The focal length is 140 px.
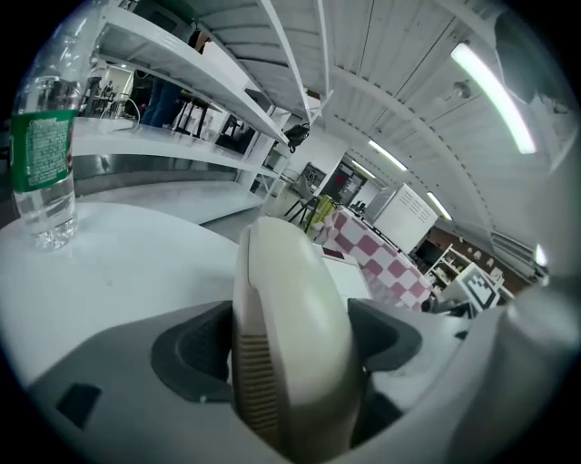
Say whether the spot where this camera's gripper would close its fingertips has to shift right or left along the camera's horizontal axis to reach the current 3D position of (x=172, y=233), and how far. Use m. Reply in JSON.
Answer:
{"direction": "left", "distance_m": 0.165}

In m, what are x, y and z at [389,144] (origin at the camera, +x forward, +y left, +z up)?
(2.845, -2.629, 2.394)

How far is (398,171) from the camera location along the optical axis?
12.285 ft

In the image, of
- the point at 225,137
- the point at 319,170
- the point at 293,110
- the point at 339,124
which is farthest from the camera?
the point at 319,170

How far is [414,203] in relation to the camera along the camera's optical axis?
1.696ft

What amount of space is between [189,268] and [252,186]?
239.8 cm

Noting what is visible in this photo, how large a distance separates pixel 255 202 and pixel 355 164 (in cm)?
434.9

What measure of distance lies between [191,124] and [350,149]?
511.9 centimetres

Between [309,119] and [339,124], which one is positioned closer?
[309,119]

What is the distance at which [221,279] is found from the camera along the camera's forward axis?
0.143m

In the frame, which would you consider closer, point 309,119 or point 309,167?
point 309,119

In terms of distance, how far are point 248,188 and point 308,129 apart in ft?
4.102

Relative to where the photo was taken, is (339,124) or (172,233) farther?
(339,124)

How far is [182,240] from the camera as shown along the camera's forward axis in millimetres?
149

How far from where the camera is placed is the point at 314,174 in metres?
4.781

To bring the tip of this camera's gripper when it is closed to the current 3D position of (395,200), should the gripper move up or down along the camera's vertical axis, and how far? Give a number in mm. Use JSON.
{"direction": "up", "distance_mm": 207}

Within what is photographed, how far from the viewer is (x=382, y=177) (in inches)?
167.06

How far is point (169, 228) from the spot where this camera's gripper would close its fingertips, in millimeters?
186

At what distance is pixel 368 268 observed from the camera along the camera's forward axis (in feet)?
1.825

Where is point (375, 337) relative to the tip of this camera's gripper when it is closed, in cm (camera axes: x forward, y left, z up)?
(-5.2, -3.8, -0.5)

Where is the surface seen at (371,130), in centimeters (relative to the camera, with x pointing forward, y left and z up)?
(281.8, -210.3, 273.9)

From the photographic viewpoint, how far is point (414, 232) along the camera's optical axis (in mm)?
546

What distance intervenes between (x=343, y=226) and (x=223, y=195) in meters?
1.319

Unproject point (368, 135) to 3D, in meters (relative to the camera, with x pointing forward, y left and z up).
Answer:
(3.212, -2.221, 2.872)

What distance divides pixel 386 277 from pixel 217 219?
1.429 metres

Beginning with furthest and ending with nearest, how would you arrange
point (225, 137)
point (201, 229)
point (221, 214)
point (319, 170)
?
point (319, 170) > point (225, 137) > point (221, 214) > point (201, 229)

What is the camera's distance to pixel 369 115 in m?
2.323
